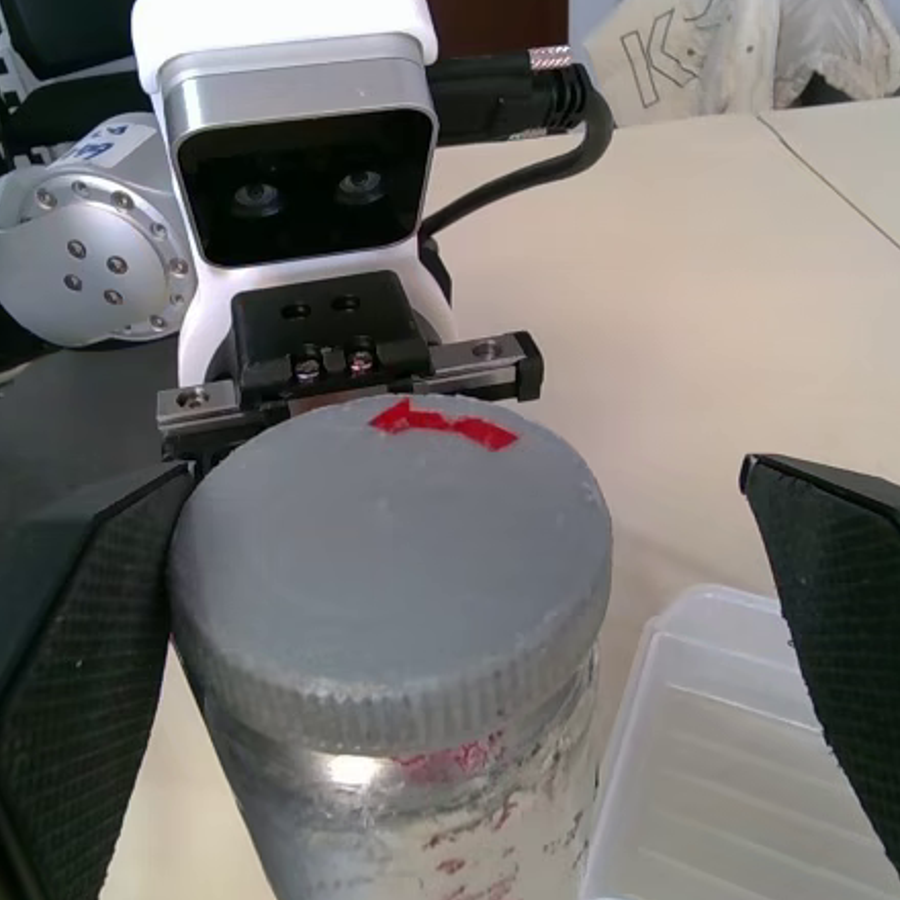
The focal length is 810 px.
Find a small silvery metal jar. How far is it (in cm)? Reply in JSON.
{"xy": [391, 567], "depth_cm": 8.0}
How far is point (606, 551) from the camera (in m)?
0.08
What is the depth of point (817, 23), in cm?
107.2
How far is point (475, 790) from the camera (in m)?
0.08
